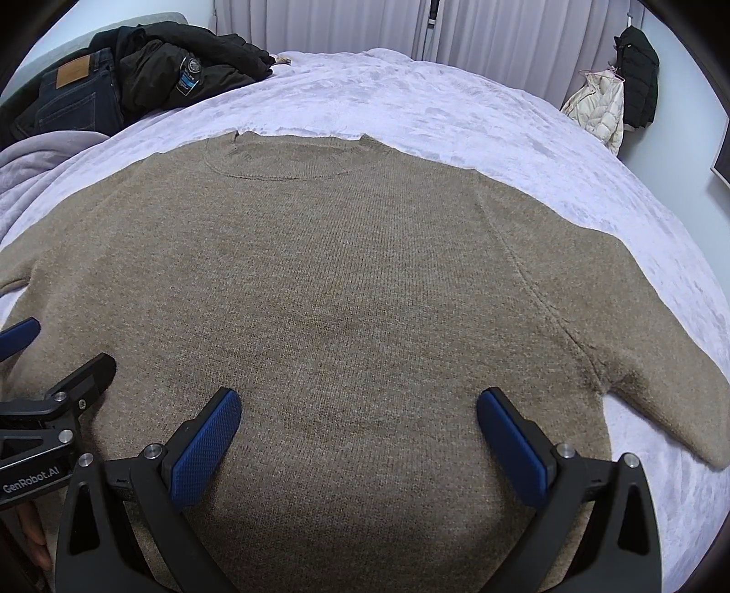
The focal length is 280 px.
Of the spot at (505, 526) and the spot at (303, 141), the one nearer the lens is the spot at (505, 526).
Relative to the camera, the spot at (465, 245) sits at a depth of 15.0 centimetres.
In this image, the depth of the spot at (156, 294) is roughly 12.1 centimetres.
From the viewpoint of this photo, the spot at (195, 434) is 7.1 centimetres away.
In the real scene, the spot at (156, 294) and the spot at (465, 245) are separated by 17.2 centimetres, point to point.
The depth of the spot at (242, 191) is 17.2 centimetres.
